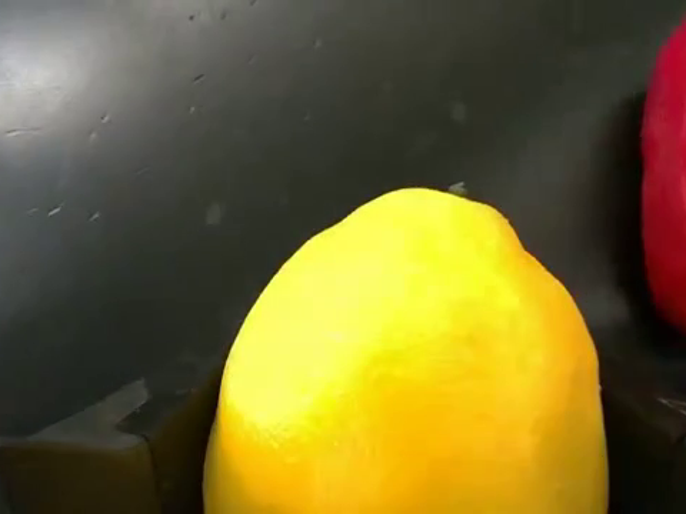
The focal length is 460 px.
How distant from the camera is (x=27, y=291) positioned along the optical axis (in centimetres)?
14.4

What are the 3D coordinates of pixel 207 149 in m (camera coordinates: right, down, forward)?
(-0.040, -0.032, 0.138)

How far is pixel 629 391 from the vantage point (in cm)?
7.0

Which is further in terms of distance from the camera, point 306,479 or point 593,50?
point 593,50

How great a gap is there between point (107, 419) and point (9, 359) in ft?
0.352

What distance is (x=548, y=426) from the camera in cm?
6.0

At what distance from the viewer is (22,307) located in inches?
5.67

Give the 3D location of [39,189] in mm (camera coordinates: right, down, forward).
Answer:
(-99, -22, 150)

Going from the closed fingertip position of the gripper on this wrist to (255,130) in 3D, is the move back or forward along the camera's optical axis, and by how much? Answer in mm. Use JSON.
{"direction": "forward", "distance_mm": 26}

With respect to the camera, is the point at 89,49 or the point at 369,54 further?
the point at 89,49

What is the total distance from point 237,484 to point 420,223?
4.8cm

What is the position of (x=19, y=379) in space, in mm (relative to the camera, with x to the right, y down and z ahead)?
(-100, 38, 140)

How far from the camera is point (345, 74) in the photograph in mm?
132

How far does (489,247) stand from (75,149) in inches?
5.42

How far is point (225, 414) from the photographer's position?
0.071m

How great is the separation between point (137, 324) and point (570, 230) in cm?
12.0

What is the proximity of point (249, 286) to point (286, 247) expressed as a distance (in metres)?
0.015

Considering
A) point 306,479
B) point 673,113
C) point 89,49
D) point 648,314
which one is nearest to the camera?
point 306,479

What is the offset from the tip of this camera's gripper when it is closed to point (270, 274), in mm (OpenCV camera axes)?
(-29, -16, 18)

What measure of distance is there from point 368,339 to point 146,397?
0.115 feet

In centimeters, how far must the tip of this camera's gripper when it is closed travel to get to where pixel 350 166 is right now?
4.9

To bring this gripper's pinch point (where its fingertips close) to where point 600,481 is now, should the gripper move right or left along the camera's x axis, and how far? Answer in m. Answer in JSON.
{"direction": "right", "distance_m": 0.028}

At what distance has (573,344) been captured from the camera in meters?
0.070

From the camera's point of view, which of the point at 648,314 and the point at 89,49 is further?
the point at 89,49

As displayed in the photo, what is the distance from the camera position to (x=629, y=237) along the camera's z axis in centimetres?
10.9

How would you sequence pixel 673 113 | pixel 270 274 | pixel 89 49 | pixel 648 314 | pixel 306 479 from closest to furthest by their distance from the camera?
pixel 306 479 → pixel 673 113 → pixel 648 314 → pixel 270 274 → pixel 89 49

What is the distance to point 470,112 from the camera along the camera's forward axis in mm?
122
